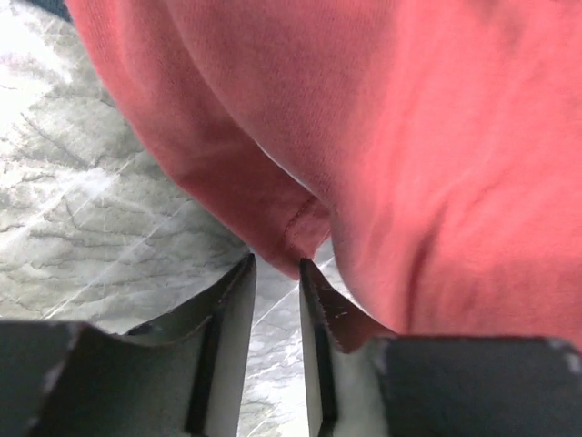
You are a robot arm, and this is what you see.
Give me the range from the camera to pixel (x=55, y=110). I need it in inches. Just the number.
4

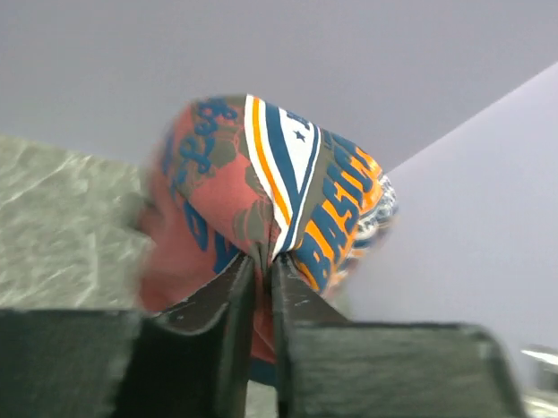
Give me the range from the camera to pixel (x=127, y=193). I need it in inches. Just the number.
27

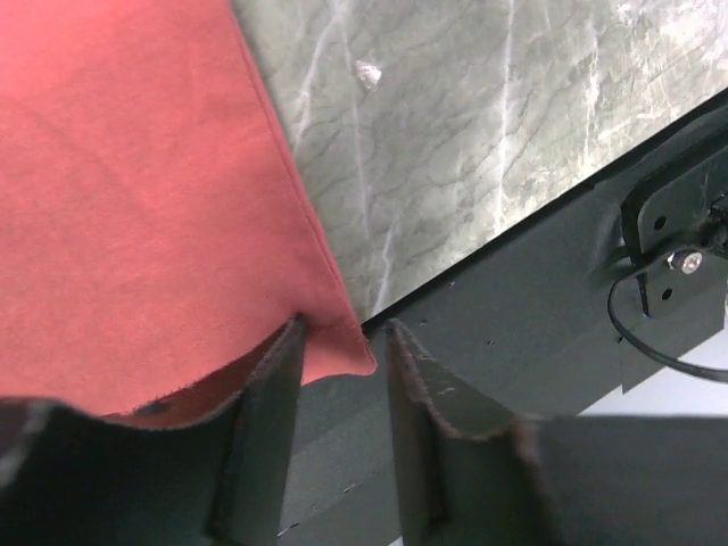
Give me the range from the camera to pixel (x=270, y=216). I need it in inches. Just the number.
5

